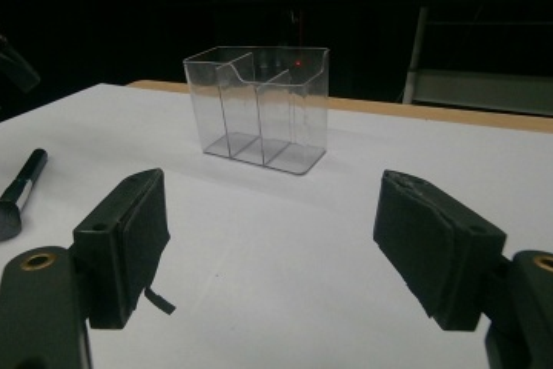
For the organizer @ <258, 108>, is its width over 9 inches?
A: Yes
B: No
B: No
Looking at this photo, what's the depth of the brush @ <11, 199>?
A: 11.9 inches
B: 45.3 inches
C: 23.2 inches
D: 88.5 inches
A: 11.9 inches
What's the 3D distance the brush @ <11, 199> to the organizer @ <258, 108>?
A: 3.2 inches
B: 5.5 inches
C: 9.4 inches
C: 9.4 inches
